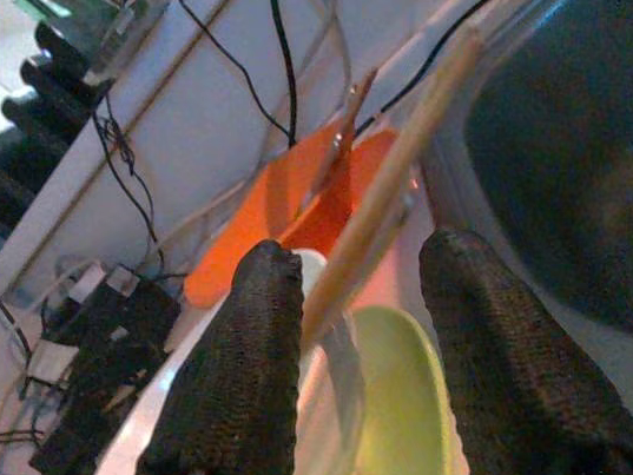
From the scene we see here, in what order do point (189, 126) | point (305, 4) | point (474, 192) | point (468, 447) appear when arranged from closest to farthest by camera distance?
point (468, 447) → point (474, 192) → point (305, 4) → point (189, 126)

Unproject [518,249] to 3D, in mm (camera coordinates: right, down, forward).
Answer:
(96, 6, 224)

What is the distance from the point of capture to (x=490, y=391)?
0.07 meters

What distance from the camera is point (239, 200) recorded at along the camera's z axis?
1.853 feet

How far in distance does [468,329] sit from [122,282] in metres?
0.60

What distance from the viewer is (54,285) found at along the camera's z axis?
0.65m

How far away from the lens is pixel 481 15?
444 millimetres

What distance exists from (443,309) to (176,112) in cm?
50.4

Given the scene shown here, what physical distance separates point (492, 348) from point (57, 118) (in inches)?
26.91

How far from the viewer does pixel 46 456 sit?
405 millimetres

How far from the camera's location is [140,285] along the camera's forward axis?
62.2 cm

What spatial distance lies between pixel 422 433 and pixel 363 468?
0.03 metres

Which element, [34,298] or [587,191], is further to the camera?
[34,298]

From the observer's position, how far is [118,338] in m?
0.58

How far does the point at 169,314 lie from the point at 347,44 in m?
0.39

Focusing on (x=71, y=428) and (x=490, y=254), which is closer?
(x=490, y=254)

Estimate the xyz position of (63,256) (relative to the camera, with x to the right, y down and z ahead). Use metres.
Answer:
(-0.357, 0.026, 0.677)

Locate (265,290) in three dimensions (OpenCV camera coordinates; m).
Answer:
(-0.009, 0.009, 0.081)

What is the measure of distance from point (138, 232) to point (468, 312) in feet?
2.01

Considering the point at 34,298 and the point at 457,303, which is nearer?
the point at 457,303

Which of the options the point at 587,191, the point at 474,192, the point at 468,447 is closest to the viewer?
the point at 468,447

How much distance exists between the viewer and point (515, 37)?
1.240 feet

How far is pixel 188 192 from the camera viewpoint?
0.59 meters
